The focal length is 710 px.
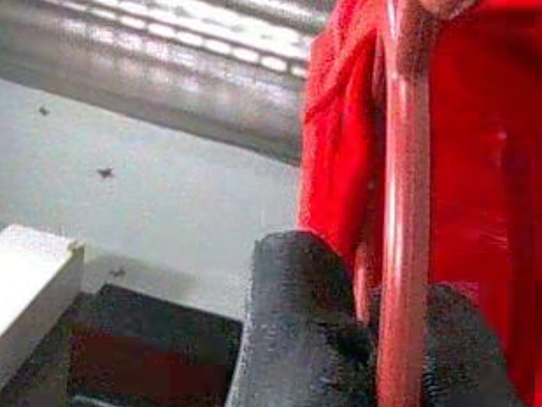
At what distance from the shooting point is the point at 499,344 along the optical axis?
7.4 centimetres

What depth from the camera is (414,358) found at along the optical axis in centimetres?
6.5

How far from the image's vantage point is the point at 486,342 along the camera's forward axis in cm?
7.2

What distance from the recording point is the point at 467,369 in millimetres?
67

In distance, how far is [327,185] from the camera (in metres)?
0.121

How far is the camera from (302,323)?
0.068m
